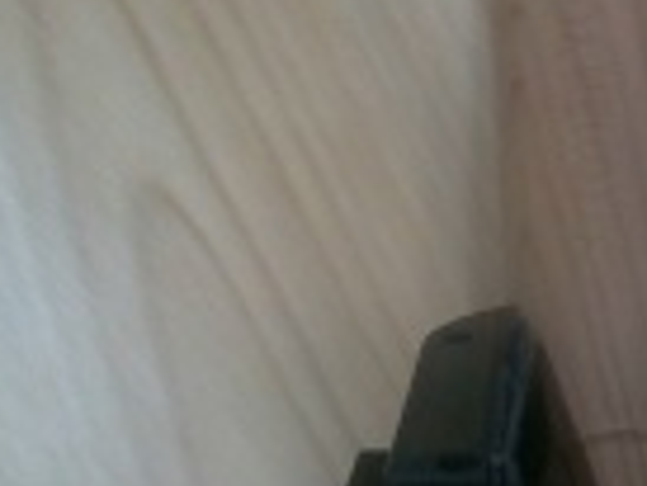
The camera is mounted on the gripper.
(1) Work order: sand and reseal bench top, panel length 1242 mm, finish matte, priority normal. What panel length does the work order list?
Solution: The work order lists a panel length of 1242 mm.
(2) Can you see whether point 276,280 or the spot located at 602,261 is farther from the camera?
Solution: Point 276,280.
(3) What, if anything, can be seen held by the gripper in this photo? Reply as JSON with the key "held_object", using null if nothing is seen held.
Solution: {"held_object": null}
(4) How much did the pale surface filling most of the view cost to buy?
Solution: The photo can't show what it cost, so I can't tell.
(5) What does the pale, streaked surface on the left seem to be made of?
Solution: Light-coloured wood
